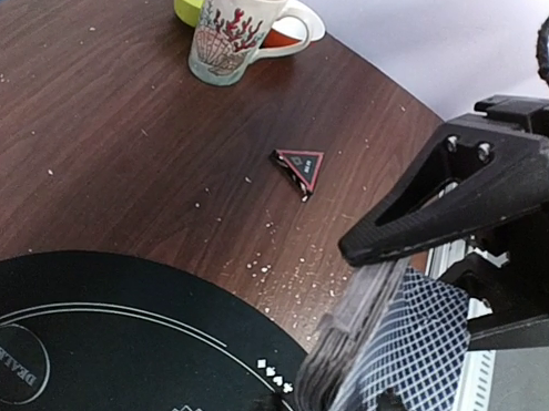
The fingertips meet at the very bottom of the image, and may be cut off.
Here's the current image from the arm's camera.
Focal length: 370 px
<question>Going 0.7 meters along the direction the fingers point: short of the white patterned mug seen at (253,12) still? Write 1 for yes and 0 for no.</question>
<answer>0</answer>
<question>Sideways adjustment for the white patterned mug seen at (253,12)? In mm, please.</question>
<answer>Left 83 millimeters</answer>
